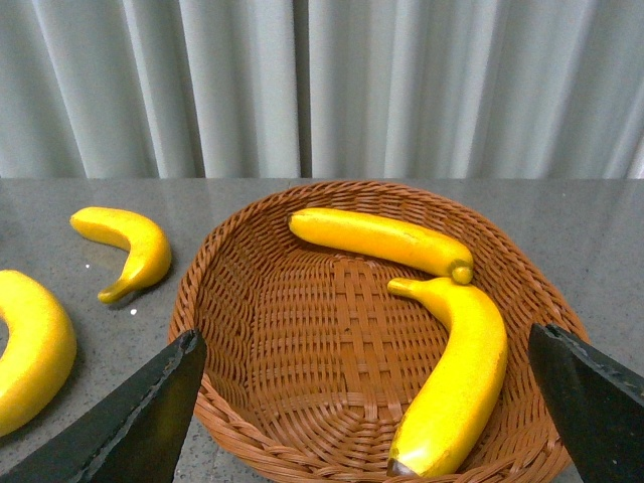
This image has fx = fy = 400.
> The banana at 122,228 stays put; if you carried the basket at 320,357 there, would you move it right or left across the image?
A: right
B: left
B
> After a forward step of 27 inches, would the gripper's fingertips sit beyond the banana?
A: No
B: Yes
B
